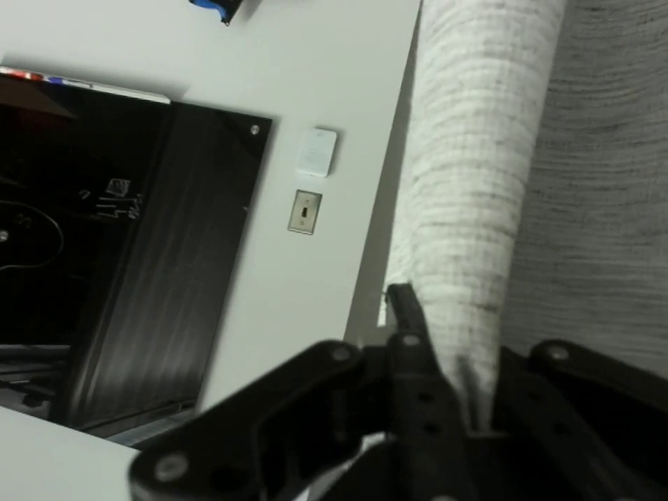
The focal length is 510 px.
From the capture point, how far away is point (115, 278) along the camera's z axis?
143.1cm

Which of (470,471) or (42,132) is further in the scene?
(42,132)

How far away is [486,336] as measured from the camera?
0.122 meters

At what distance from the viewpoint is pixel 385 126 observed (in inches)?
54.46

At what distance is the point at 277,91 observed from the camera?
4.775 ft

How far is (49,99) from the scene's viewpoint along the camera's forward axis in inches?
63.11

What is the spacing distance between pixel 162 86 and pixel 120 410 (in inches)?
37.28

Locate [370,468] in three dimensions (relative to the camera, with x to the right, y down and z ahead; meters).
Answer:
(0.006, 0.038, 0.089)

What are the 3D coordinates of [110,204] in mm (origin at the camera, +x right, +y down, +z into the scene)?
(-656, -136, 1476)

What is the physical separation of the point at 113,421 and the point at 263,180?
2.540 feet

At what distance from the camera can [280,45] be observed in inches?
58.53

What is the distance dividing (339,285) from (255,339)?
260mm

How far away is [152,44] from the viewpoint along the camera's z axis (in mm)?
1563

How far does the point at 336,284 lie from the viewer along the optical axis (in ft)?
4.294

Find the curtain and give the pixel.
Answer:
(472, 175)

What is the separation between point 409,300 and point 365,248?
3.884ft

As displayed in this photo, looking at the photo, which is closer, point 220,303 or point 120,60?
point 220,303
